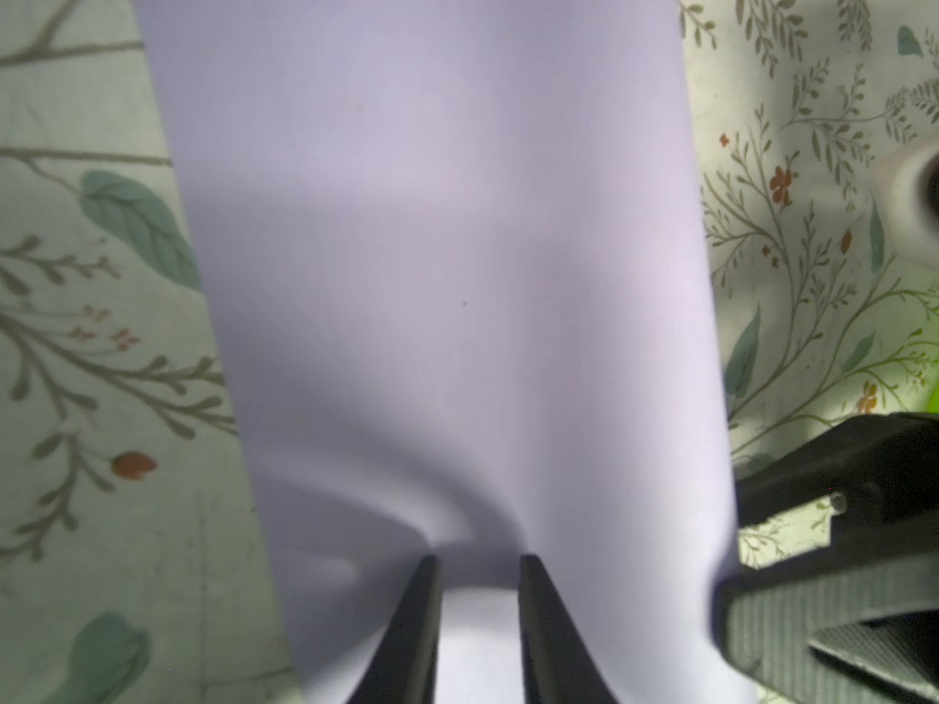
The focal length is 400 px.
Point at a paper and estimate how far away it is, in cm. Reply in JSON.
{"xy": [463, 274], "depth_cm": 8.8}
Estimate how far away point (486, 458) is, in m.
0.094
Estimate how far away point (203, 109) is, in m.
0.073
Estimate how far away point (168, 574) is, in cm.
7.6
